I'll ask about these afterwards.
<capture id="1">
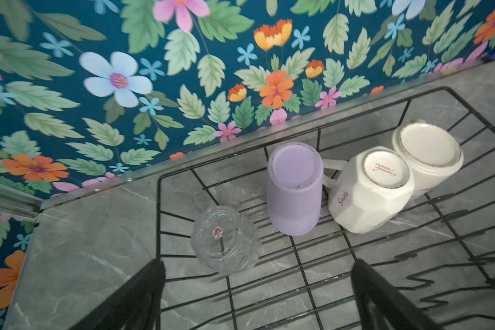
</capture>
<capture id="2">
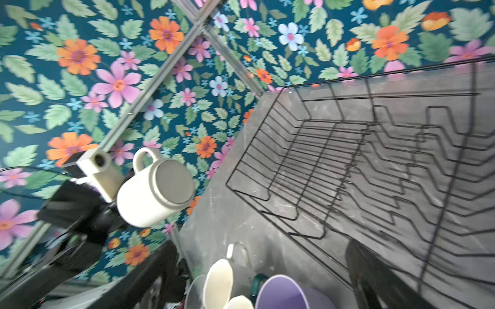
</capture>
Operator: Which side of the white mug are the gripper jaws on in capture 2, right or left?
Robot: right
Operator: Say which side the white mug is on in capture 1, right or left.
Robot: right
